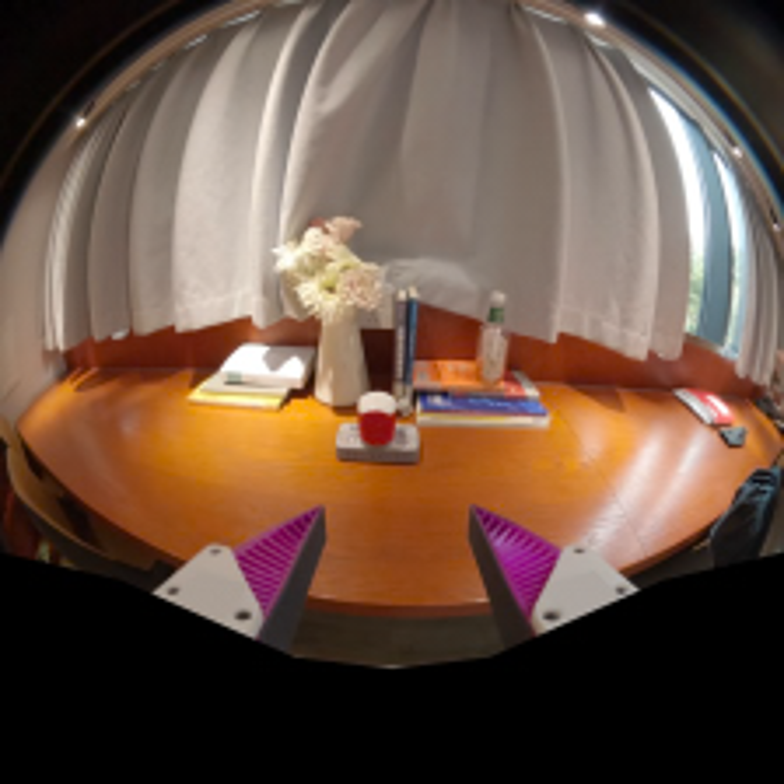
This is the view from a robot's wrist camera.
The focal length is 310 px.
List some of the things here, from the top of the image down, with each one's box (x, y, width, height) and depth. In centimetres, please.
- flower bouquet: [273, 217, 112, 189]; 52.3 cm
- clear plastic bottle: [476, 290, 32, 95]; 61.7 cm
- white flower vase: [315, 315, 53, 91]; 63.5 cm
- white book: [220, 343, 95, 45]; 70.1 cm
- orange book: [413, 360, 126, 39]; 69.0 cm
- white book: [200, 371, 90, 25]; 69.3 cm
- yellow book: [189, 388, 98, 22]; 64.6 cm
- red and white cup: [357, 392, 39, 52]; 46.1 cm
- blue book: [420, 392, 126, 24]; 64.4 cm
- gray box: [336, 424, 84, 38]; 49.8 cm

